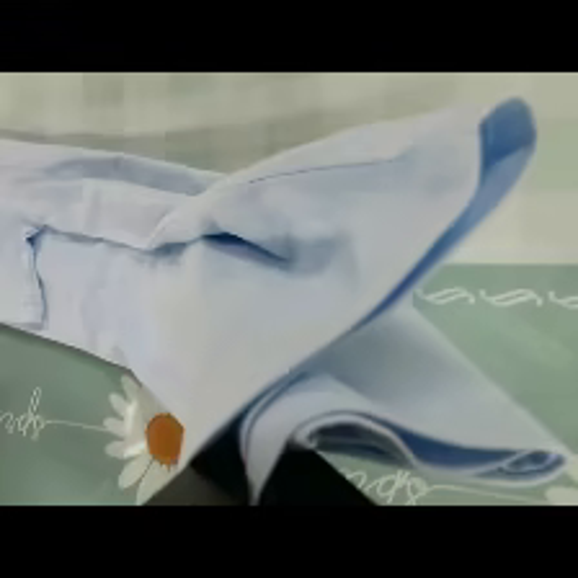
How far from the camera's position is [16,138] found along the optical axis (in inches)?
19.62

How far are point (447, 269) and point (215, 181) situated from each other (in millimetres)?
167

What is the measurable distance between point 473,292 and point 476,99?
11.1cm

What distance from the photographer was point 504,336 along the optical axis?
1.122 feet

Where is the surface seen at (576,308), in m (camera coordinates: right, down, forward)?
(0.179, -0.007, 0.326)

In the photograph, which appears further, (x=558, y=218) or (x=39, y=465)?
(x=39, y=465)

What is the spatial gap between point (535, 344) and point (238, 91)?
250 millimetres

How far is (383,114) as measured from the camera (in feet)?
1.194

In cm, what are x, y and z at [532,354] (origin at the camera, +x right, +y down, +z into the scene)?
(16.0, 1.9, 33.7)

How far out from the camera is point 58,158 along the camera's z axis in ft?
1.516

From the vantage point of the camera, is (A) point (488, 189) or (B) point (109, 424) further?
(B) point (109, 424)

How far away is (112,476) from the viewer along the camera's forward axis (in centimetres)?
47.2

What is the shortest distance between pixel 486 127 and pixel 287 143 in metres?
0.123

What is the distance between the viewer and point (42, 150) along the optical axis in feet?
1.546

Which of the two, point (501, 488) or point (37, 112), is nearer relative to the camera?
point (501, 488)

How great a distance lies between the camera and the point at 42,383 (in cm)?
49.1

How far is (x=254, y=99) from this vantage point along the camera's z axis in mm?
401

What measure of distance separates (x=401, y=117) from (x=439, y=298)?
112 mm

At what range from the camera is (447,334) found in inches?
14.03

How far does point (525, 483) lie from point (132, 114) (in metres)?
0.366

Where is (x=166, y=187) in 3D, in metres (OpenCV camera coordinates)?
(-0.061, -0.098, 0.430)
